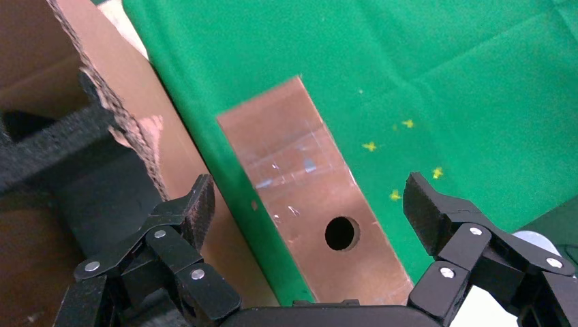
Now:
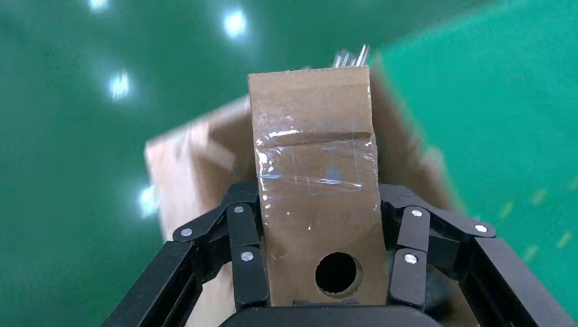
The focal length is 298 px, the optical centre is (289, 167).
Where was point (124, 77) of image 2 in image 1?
out of view
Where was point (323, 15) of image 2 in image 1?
out of view
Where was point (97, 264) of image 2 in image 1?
out of view
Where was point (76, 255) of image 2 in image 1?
out of view
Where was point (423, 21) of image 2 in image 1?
out of view
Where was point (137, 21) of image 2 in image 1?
out of view
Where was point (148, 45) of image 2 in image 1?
out of view
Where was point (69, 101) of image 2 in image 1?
out of view
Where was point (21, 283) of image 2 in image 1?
out of view
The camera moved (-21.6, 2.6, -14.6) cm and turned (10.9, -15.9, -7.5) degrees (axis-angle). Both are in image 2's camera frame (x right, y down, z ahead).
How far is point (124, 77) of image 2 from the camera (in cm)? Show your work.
Same point in image 1: out of view, so can't triangulate
Depth by eye: about 66.3 cm
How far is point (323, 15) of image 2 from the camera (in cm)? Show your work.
Same point in image 1: out of view, so can't triangulate
Depth by eye: about 61.3 cm
